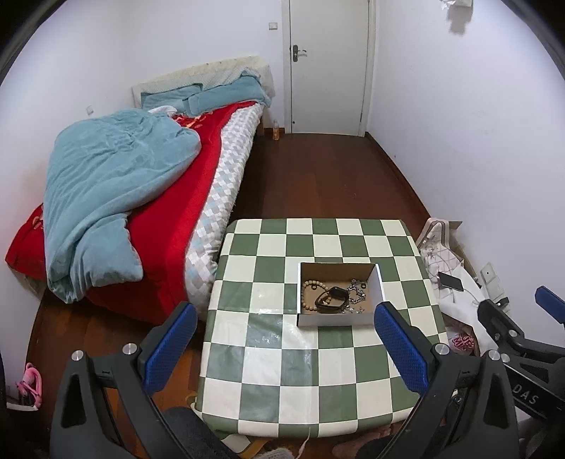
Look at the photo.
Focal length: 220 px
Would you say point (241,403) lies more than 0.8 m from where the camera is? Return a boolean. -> false
